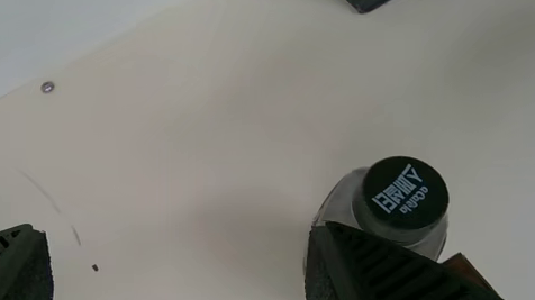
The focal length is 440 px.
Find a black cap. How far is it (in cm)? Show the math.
Location: (401, 202)
Edges: (363, 181), (442, 217)
Size in the image = √((442 − 363)² + (217 − 181)²) = 87 px
True size ≈ 3.8 cm
Distance from the camera = focal length × true size ÷ size in the image = 440 × 3.8 ÷ 87 = 19.2 cm
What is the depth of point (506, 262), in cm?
34.0
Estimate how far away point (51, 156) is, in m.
0.424
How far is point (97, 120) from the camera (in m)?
0.435
